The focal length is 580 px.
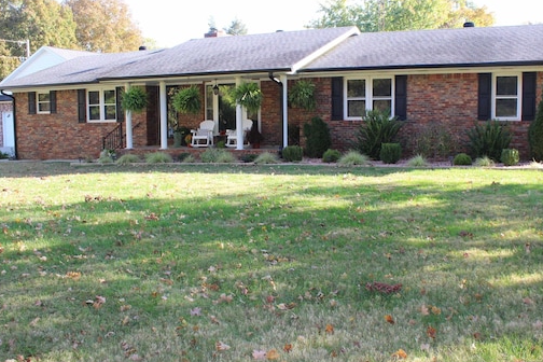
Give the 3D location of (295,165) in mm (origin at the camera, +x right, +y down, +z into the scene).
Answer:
(671, -432, 16044)

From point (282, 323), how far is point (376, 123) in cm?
1251

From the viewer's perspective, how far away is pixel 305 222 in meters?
7.85

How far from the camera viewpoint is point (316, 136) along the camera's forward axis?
56.8 feet

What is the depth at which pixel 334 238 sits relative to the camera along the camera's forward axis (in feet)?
22.9

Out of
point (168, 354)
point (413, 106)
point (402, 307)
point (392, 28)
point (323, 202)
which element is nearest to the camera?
point (168, 354)

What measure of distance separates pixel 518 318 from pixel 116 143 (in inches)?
765

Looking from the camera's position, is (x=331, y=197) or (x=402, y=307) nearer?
(x=402, y=307)

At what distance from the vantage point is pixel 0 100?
1314 inches

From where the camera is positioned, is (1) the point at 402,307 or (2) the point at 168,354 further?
(1) the point at 402,307

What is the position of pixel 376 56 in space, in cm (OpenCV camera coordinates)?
(328, -389, 1805)

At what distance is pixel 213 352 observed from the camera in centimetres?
407

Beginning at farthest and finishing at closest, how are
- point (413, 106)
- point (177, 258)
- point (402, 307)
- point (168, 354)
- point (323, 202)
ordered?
point (413, 106)
point (323, 202)
point (177, 258)
point (402, 307)
point (168, 354)

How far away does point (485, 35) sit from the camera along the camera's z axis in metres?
19.1

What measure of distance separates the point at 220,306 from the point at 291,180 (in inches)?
290

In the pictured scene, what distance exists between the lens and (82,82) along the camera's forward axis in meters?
22.0

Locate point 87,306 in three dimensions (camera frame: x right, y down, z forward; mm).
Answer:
(-1549, 1059, 5001)

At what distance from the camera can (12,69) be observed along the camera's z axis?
45.9m

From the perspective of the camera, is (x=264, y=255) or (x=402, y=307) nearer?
(x=402, y=307)

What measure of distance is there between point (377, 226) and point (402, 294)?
96.1 inches

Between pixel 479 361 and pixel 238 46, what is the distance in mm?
19560

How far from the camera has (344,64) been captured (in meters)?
17.6

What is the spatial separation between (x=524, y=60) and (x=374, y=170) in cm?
535
